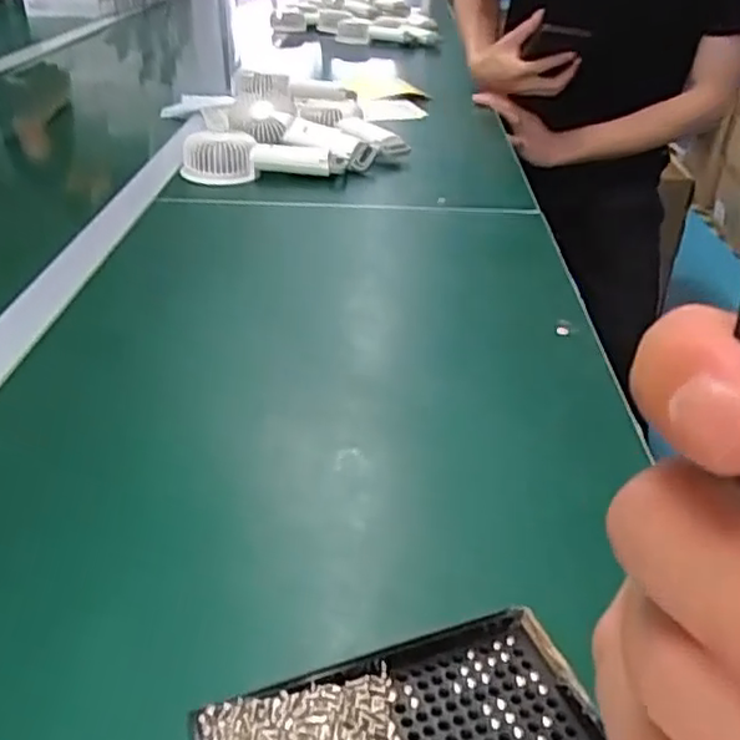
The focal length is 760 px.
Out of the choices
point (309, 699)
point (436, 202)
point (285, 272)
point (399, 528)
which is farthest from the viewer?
point (436, 202)

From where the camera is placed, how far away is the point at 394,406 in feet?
1.572

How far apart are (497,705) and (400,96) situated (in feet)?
3.261

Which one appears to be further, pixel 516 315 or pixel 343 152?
pixel 343 152

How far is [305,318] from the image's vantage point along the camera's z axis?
0.568m

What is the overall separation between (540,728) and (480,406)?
0.233 m

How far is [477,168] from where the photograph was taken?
0.872 meters

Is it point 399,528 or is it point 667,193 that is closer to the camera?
point 399,528

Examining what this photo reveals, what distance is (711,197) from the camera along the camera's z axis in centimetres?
238.2

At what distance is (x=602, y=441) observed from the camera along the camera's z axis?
17.58 inches

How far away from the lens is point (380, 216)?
73.8 cm

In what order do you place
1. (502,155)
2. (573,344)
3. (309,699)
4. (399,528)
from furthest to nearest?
(502,155) > (573,344) > (399,528) > (309,699)

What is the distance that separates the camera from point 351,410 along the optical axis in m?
0.471

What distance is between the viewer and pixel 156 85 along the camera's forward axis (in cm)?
185.2

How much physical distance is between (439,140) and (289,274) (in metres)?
0.424

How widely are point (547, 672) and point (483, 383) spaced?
0.782 ft

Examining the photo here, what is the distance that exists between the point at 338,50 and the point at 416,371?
1207 millimetres

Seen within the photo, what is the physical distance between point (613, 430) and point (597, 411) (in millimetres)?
19

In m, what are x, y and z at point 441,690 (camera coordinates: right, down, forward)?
(0.027, 0.122, 0.288)

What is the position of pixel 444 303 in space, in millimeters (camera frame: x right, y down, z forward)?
(60, -54, 609)

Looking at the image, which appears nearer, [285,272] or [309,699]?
[309,699]

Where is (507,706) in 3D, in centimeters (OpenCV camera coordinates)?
(5.1, 12.6, 28.4)

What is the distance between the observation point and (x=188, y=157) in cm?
80.1
